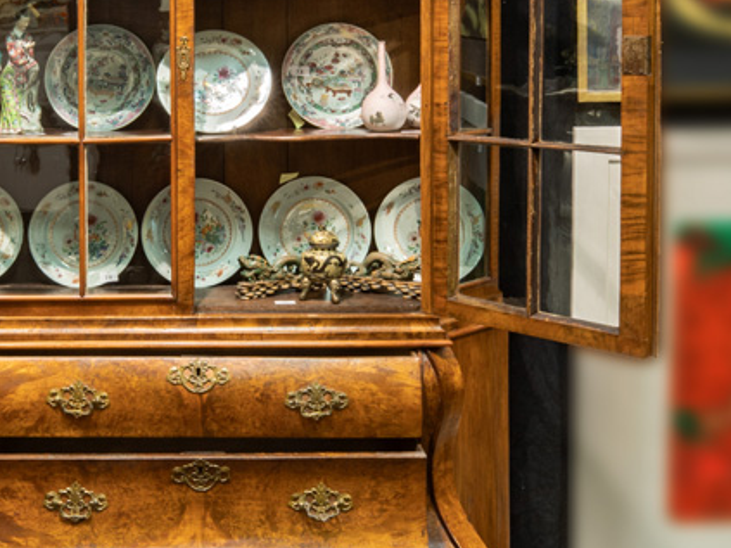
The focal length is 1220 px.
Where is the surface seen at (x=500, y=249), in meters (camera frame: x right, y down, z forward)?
(0.27, -0.05, 2.58)

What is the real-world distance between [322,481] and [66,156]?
0.85 meters

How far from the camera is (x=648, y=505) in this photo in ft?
10.8

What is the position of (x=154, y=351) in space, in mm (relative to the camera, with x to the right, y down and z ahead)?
(-429, 159, 2456)

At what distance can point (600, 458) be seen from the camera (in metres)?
3.27

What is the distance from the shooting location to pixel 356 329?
2526 mm

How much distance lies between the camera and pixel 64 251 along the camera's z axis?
254 centimetres

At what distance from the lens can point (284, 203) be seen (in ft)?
9.23

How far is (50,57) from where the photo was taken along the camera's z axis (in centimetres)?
251

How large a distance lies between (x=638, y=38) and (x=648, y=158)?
213 mm

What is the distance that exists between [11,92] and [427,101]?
34.6 inches

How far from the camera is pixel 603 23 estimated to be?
2.46 meters

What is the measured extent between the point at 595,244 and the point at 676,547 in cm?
118

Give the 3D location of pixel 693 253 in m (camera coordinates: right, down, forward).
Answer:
(0.82, -0.06, 3.24)

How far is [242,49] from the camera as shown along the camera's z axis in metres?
2.75

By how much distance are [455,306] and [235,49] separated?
76cm

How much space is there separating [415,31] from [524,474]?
1.17 m

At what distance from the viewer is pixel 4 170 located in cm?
249
